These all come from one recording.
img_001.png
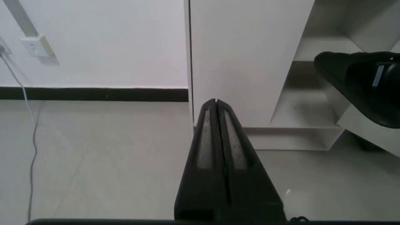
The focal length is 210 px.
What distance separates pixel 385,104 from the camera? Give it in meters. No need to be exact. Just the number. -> 0.38
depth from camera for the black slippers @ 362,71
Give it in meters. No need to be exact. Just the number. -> 0.42
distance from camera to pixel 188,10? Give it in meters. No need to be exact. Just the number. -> 0.44
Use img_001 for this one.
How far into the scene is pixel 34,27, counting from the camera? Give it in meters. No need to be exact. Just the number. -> 0.77
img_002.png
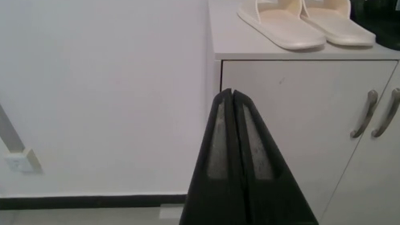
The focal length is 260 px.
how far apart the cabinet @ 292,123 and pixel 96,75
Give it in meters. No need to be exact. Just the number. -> 0.55
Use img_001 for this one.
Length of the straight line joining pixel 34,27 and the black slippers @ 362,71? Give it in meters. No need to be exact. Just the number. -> 1.06
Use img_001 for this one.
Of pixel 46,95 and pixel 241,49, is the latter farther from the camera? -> Nope
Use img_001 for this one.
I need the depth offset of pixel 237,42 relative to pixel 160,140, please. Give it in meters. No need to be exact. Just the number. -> -0.36
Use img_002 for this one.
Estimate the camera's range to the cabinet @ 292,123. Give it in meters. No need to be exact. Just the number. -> 0.45
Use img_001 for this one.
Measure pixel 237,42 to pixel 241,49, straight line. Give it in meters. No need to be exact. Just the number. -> 0.02
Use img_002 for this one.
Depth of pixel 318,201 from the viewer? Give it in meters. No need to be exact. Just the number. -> 0.62
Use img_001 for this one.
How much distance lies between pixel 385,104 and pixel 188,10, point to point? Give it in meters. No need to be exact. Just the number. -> 0.43
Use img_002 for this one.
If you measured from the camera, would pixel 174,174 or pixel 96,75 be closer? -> pixel 96,75
